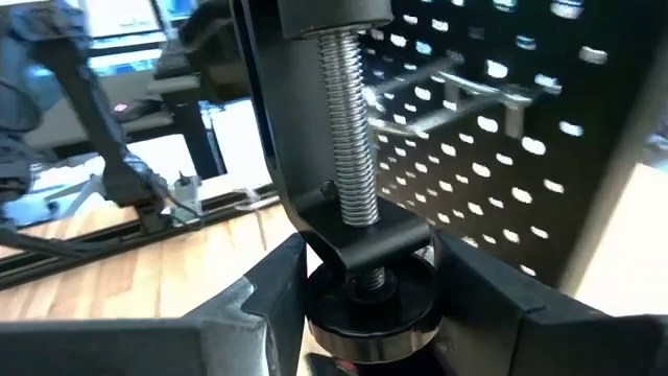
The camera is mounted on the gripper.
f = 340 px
Query: Pick the farther one: pixel 344,189 or pixel 264,303.
Result: Pixel 344,189.
Query: Compute the depth of pixel 296,34 in camera coordinates. Answer in inches.
Result: 2.9 inches.
Query: is pixel 498,300 more distant from the lens than pixel 565,254
Return a boolean.
Result: False
Query: Depth comparison between pixel 152,22 and pixel 297,110: which is farther?
Result: Pixel 152,22.
Query: What's the distance between pixel 296,34 and pixel 344,189 (inches)?
Result: 1.5 inches.
